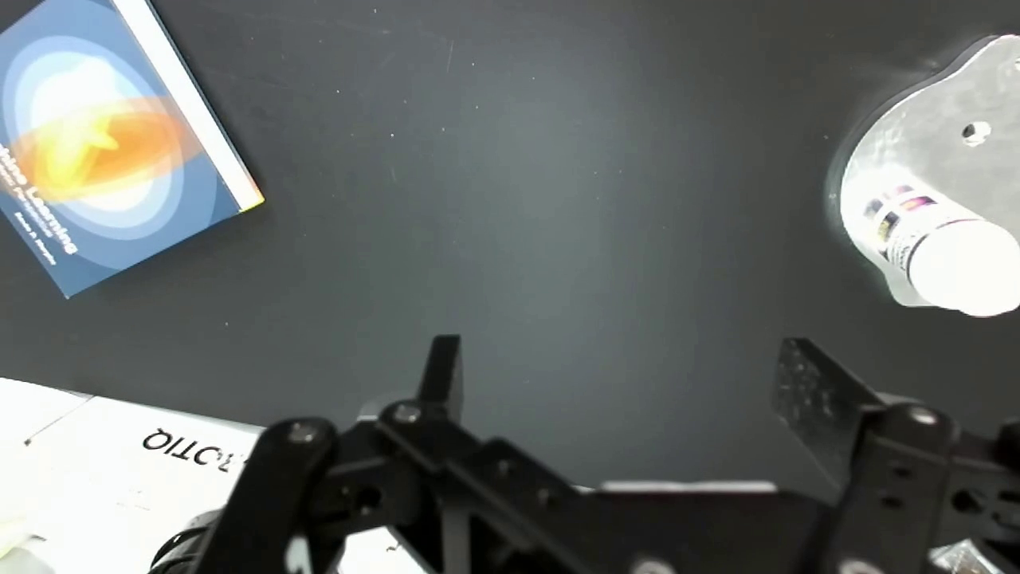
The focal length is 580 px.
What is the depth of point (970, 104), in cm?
38.4
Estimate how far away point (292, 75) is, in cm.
48.8
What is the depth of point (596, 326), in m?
0.526
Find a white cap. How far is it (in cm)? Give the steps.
Position in the image: (965, 261)
Endpoints: (964, 221), (964, 312)
Apparent span = 312 − 221 = 91 px
Physical span ≈ 5.5 cm
Distance = focal length × physical span / apparent span = 580 × 5.5 / 91 = 35.1 cm
